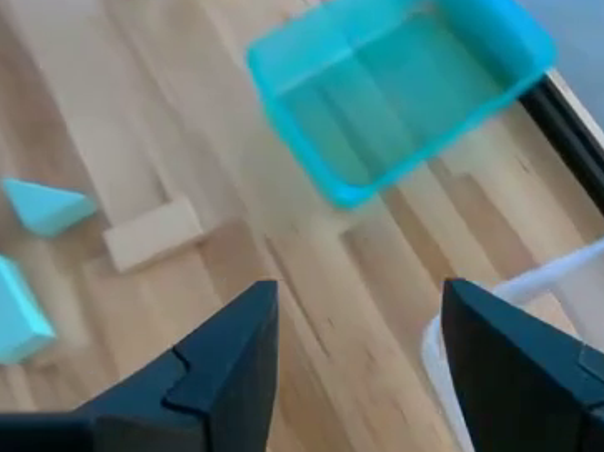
To grasp the tan block located at <163, 231>, the jaws have to slide left.
To grasp the teal bin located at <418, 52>, the jaws have to slide right.
The approach depth from the fingertips to the teal bin is about 358 mm.
